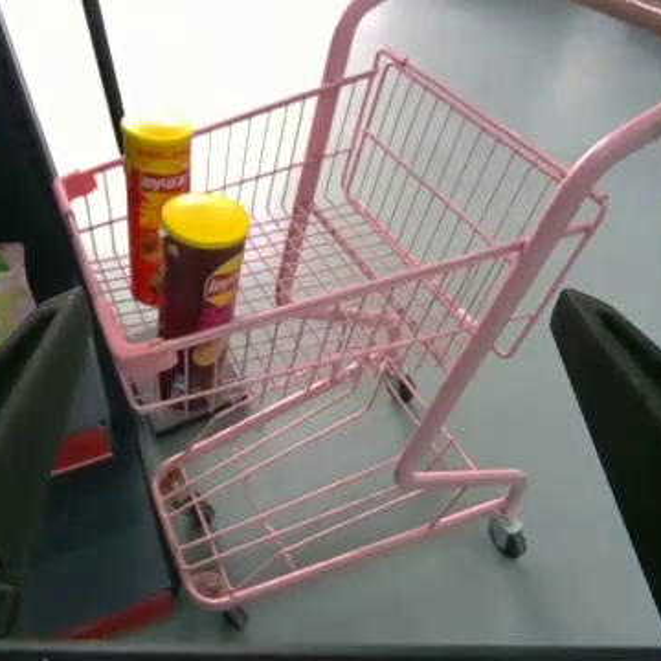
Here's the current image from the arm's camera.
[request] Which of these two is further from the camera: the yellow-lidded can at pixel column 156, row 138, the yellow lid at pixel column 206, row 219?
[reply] The yellow-lidded can is farther.
